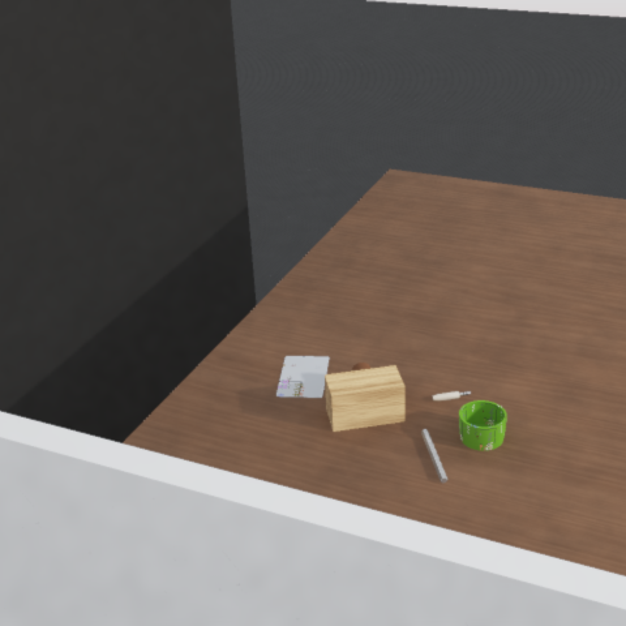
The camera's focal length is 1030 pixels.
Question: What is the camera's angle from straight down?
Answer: About 60°.

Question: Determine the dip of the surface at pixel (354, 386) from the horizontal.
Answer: About 2°.

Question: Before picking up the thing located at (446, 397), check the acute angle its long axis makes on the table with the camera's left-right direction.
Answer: About 10°.

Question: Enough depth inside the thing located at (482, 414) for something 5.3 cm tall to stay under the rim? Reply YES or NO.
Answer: NO.

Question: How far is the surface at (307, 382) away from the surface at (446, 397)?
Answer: About 16.5 cm.

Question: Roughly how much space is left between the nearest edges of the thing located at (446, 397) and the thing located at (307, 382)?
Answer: About 12.5 cm.

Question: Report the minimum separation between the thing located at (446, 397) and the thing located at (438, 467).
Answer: About 5.9 cm.

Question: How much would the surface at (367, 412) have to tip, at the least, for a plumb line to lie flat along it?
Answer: About 0°.

